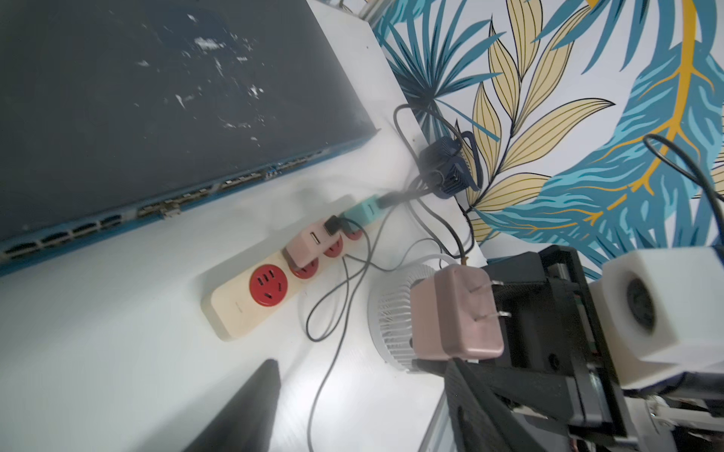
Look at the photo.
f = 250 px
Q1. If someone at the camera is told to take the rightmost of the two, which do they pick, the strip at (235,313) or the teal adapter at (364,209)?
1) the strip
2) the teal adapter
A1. 2

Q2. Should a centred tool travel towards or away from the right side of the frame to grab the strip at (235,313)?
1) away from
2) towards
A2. 1

